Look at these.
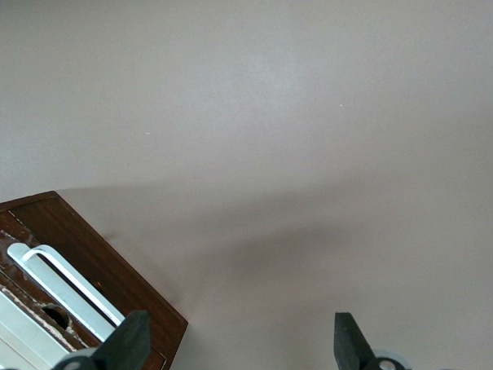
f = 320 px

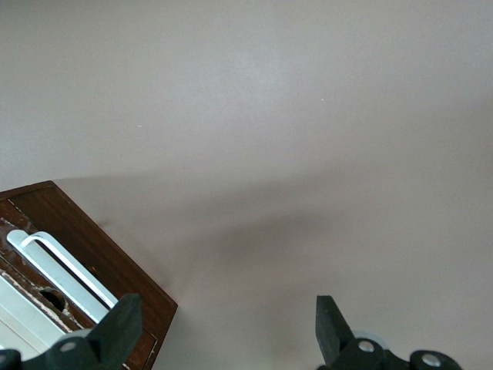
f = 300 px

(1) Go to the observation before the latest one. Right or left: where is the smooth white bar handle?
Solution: left
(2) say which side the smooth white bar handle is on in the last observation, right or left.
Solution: left
